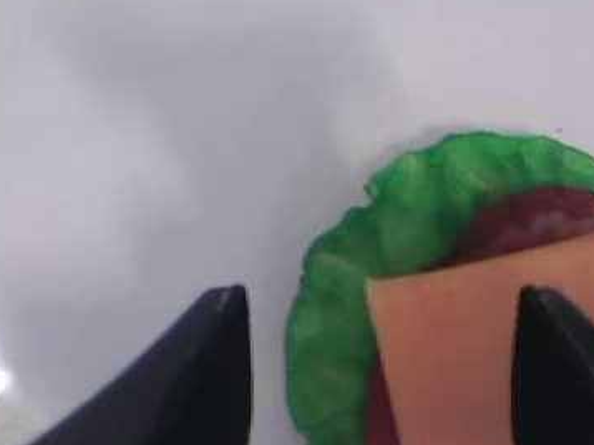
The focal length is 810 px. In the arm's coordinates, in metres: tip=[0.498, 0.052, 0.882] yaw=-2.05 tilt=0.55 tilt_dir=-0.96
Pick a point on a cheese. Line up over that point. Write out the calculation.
Cheese: pixel (445, 324)
Spot straight below the gripper: (288, 281)
Offset right in the image ≈ 0.025 m
Offset up in the image ≈ -0.006 m
Image right, in the arm's axes = (cos(yaw), sin(yaw)) = (cos(-2.05), sin(-2.05)) = (-0.461, -0.887)
Image up, in the arm's axes = (-sin(yaw), cos(yaw)) = (0.887, -0.461)
Move = offset right · image right + offset up · image up = 0.025 · (-0.461, -0.887) + (-0.006) · (0.887, -0.461) = (-0.017, -0.019) m
Goal = tip + move = (0.498, 0.052) + (-0.017, -0.019) = (0.481, 0.033) m
Distance to move = √((-0.017)² + (-0.019)²) = 0.025 m
Lined up to begin with (within 0.02 m)? 0.025 ≥ 0.02, so no
